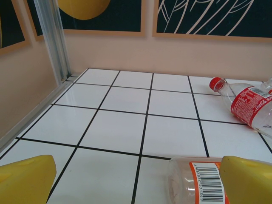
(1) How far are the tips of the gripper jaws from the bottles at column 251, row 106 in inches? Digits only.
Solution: 10.5
